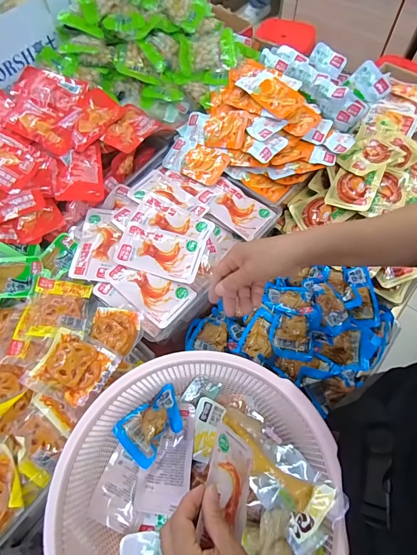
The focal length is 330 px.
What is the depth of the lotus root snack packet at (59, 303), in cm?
47.2
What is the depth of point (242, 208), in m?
0.548
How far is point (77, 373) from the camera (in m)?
0.425
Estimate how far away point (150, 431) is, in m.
0.429
